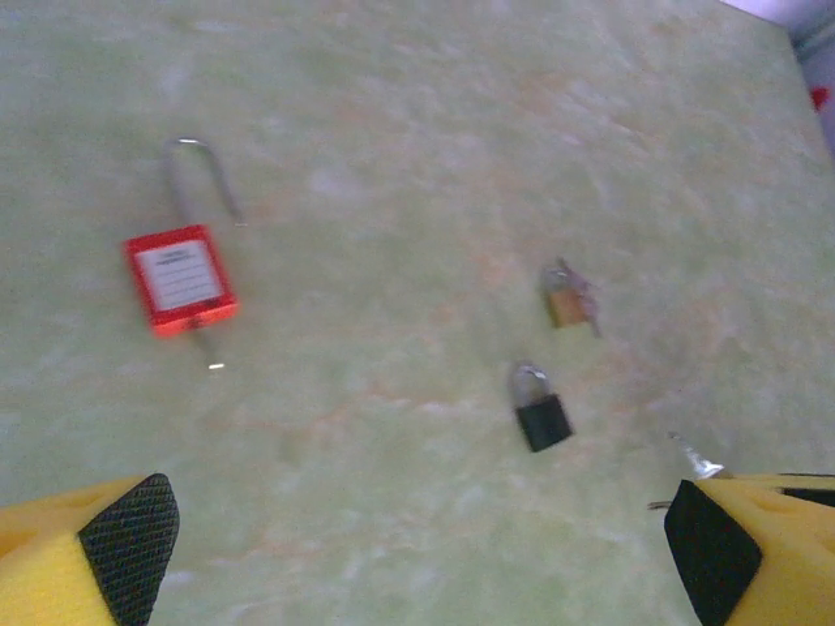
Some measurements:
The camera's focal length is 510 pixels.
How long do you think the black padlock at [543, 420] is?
It measures roughly 0.054 meters.

